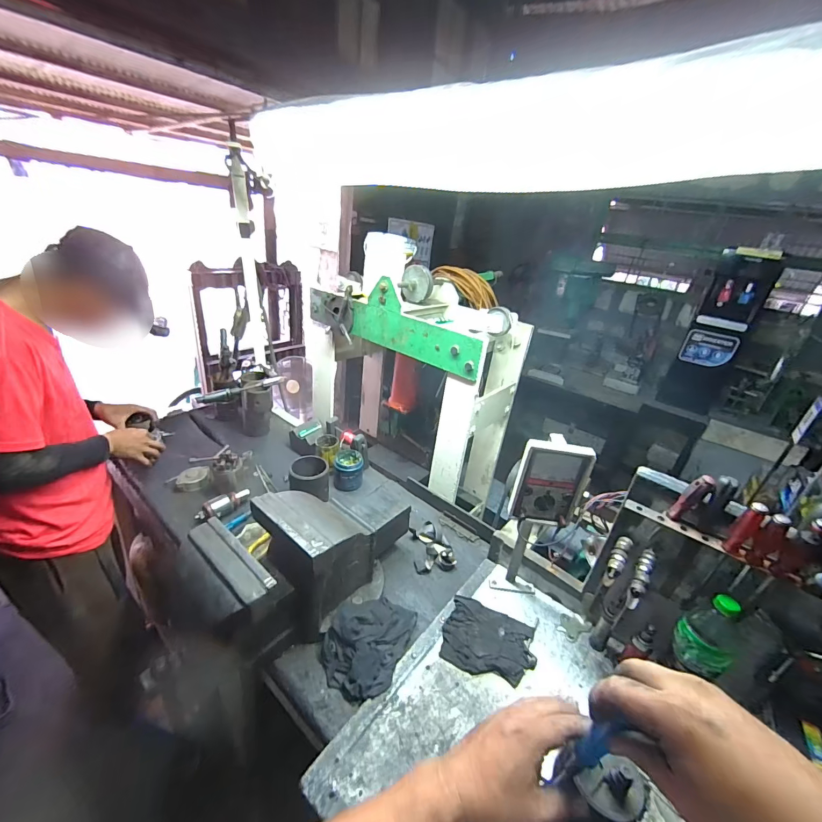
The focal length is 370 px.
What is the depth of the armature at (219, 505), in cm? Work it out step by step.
Endpoints: (195, 518), (250, 493)
Actual span ~ 17.0 cm
Span in the image = sqrt((250 - 195)**2 + (518 - 493)**2) = 60 px
Distance from the camera = focal length * actual span / span in the image = 370 * 17.0 / 60 = 104.8 cm
